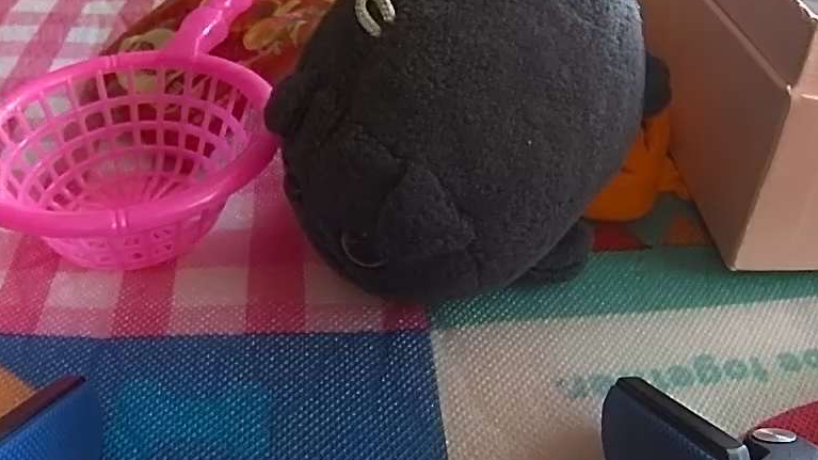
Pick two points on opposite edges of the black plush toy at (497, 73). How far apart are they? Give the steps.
Physical size ≈ 7.0 cm
Edges: (319, 20), (643, 117)
Apparent size = √((643 − 319)² + (117 − 20)²) = 338 px
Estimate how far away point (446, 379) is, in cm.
16.2
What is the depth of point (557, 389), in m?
0.158
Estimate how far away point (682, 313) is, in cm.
17.4
